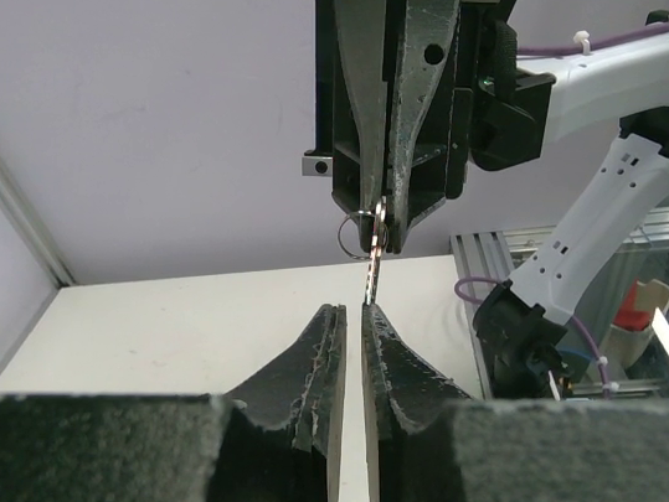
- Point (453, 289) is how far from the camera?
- 741mm
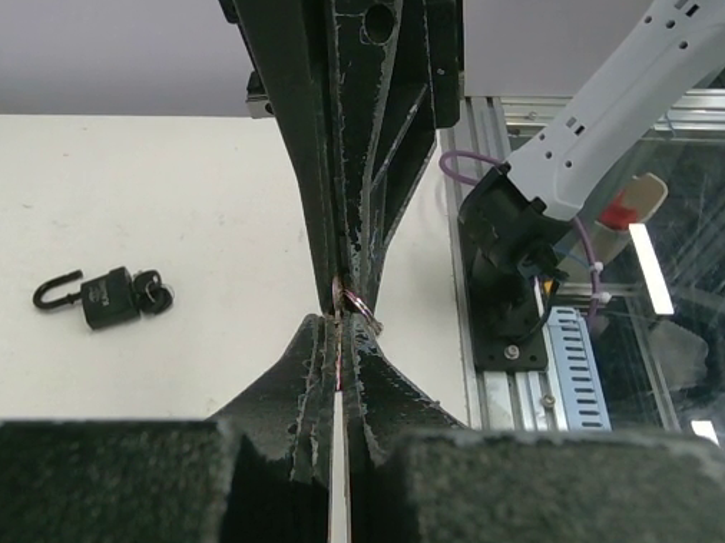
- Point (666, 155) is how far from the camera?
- 724mm
